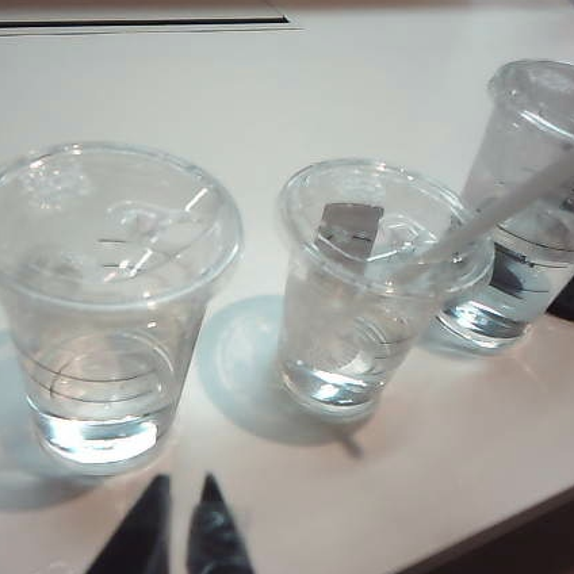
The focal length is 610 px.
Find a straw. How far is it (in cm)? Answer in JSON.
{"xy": [539, 186], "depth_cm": 22.3}
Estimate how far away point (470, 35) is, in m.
0.791
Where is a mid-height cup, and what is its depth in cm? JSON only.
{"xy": [102, 299], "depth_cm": 19.2}
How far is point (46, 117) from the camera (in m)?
0.488
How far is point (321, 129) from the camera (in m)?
0.545
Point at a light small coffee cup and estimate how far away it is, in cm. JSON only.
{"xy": [377, 284], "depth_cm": 23.8}
